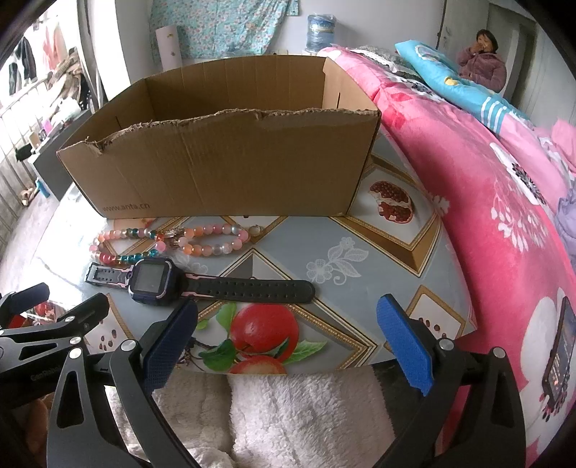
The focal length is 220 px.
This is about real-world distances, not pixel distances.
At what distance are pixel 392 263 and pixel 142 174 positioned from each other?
23.2 cm

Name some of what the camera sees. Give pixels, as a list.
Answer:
- pink bed cover (486, 202)

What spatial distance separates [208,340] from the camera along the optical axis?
14.3 centimetres

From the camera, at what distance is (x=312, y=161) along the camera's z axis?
163mm

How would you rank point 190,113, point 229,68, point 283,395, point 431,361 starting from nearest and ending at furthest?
point 431,361 < point 283,395 < point 229,68 < point 190,113

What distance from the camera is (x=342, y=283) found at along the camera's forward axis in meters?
0.17

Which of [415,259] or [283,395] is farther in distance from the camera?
[415,259]

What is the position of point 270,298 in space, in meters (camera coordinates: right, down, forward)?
(-0.011, 0.045, 0.161)

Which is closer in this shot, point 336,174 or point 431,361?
point 431,361

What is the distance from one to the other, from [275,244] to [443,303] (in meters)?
0.16

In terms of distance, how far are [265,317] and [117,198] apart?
0.616 ft

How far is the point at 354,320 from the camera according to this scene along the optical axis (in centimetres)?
15.2

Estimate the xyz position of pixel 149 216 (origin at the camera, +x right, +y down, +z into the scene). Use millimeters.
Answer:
(-146, -24, 206)

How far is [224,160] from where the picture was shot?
0.16 meters

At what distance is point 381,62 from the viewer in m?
0.51

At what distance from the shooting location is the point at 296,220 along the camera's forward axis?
0.20 meters

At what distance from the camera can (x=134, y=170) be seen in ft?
0.50

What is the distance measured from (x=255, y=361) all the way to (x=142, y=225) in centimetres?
17.7
